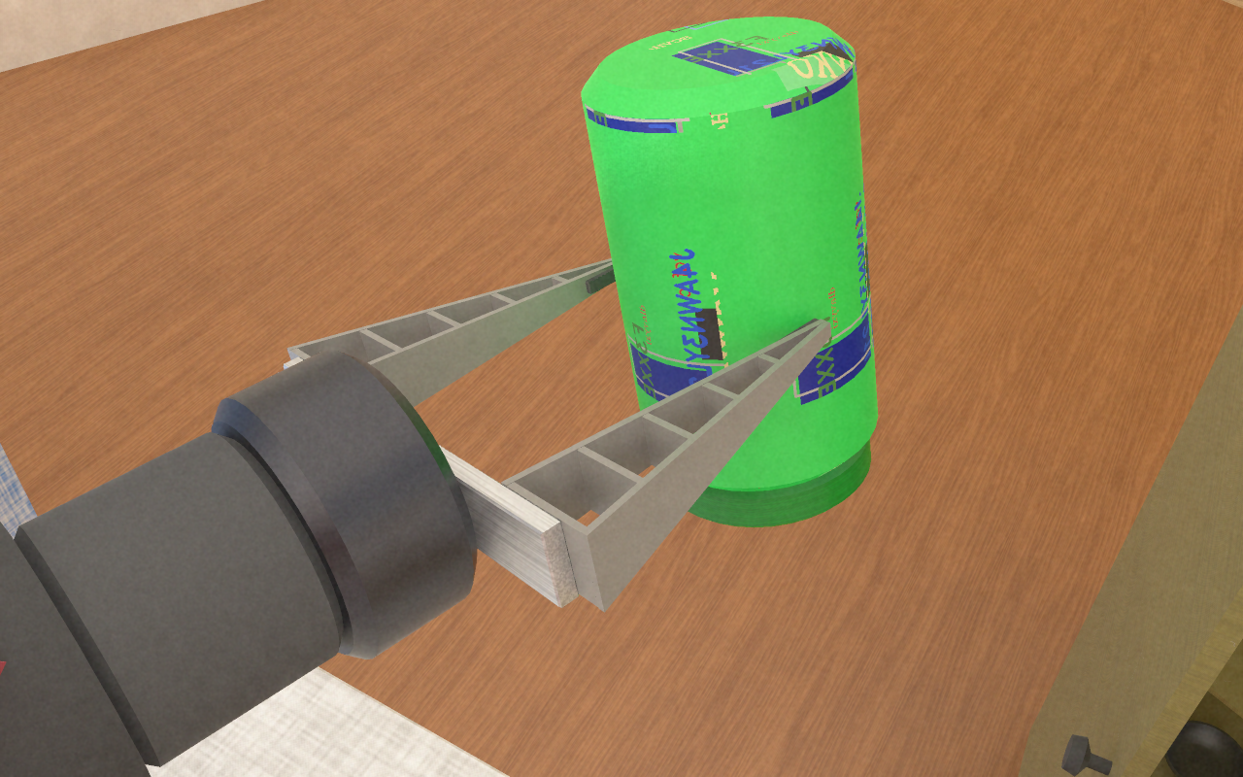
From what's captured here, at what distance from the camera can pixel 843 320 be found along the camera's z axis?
34.6 cm

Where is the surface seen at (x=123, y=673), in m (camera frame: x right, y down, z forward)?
(-0.103, 0.059, 0.239)

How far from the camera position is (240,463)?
26.4 centimetres

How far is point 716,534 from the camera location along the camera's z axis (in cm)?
154.1

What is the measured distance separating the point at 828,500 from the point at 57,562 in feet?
0.753

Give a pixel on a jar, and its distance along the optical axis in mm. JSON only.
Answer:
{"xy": [744, 241], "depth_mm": 321}

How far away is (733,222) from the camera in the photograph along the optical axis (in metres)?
0.318

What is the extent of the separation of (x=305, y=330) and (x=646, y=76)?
1590mm

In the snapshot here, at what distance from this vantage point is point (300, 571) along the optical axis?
259mm

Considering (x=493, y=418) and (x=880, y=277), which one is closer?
(x=493, y=418)

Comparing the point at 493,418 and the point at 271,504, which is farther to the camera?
the point at 493,418

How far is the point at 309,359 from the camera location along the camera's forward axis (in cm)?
29.1

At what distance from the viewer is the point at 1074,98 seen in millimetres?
2412

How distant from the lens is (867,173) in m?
2.190

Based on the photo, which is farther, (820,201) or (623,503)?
(820,201)

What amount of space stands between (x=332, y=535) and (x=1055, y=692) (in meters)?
1.134

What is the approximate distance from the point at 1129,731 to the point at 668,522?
60.1 cm

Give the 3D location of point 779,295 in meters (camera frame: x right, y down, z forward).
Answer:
(0.045, -0.027, 0.331)
